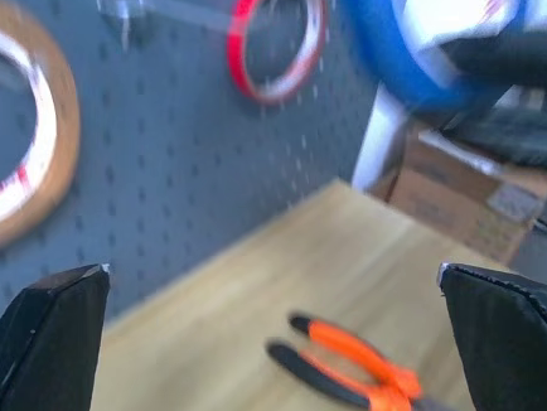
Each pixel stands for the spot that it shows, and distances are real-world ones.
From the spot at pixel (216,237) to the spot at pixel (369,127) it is twenty-four centimetres.
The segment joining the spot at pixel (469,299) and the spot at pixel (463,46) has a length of eleven centimetres.
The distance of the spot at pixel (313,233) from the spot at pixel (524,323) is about forty centimetres.
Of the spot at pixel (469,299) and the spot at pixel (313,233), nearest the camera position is the spot at pixel (469,299).
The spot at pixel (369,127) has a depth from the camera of fifty-five centimetres.
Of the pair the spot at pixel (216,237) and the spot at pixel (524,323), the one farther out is the spot at pixel (216,237).
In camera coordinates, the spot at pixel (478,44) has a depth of seventeen centimetres.
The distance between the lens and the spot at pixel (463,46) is seventeen centimetres.
